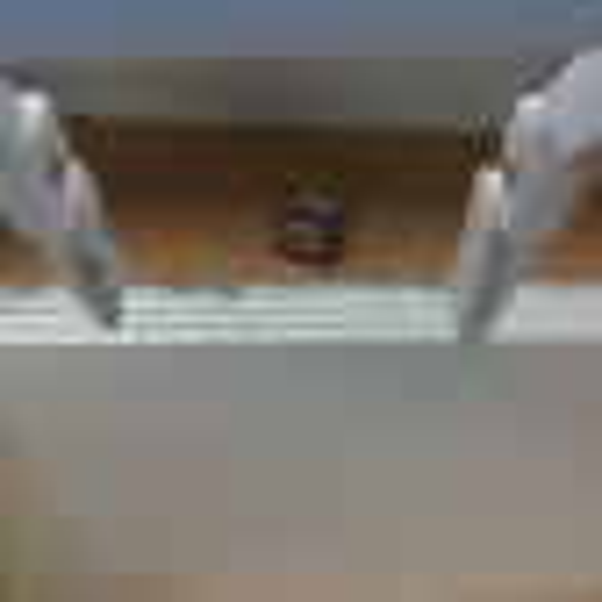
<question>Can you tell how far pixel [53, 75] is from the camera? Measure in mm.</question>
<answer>The camera is 668 millimeters from pixel [53, 75].</answer>
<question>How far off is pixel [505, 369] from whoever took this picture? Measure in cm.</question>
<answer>It's roughly 42.0 centimeters from the lens.</answer>
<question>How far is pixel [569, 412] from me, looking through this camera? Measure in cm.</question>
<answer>It's 43.6 centimeters away.</answer>
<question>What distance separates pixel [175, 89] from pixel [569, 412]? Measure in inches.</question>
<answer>The distance is about 17.3 inches.</answer>
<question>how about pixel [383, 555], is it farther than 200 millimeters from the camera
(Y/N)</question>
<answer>Y</answer>
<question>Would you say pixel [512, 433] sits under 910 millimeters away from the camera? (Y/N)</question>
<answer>Y</answer>
